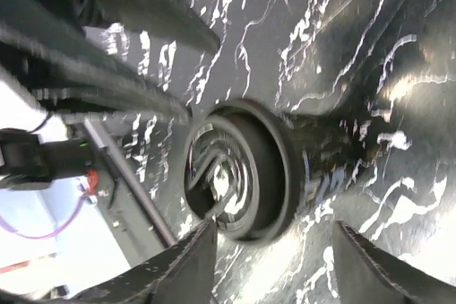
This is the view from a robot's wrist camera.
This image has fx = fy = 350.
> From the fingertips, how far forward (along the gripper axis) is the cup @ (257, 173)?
Close to 3.8 centimeters.
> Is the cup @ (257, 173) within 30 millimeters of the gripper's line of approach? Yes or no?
Yes
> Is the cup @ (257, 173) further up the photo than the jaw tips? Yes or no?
Yes.
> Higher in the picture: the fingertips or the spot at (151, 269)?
In the picture, the fingertips appear higher than the spot at (151, 269).
